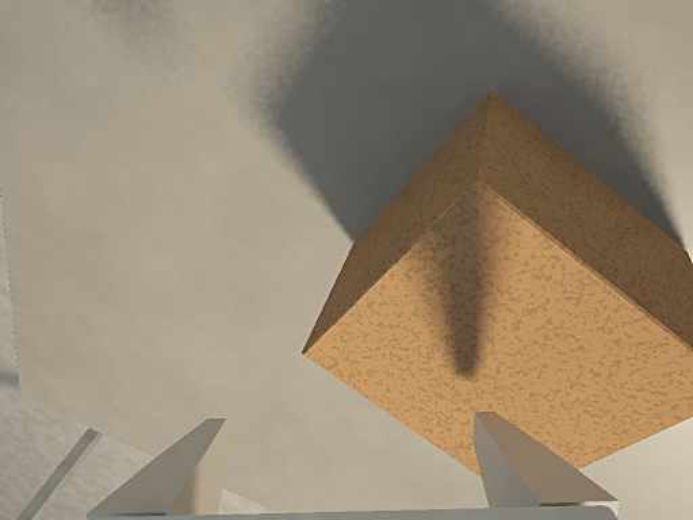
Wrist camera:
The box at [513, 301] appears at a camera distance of 15.5 cm.
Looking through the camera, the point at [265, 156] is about 23.5 cm away.
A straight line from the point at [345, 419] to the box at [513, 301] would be 19.0 cm long.
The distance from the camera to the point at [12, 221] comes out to 30.1 cm.
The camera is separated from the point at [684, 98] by 18.1 cm.
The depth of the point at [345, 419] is 32.1 cm.
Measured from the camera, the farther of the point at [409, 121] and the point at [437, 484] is the point at [437, 484].
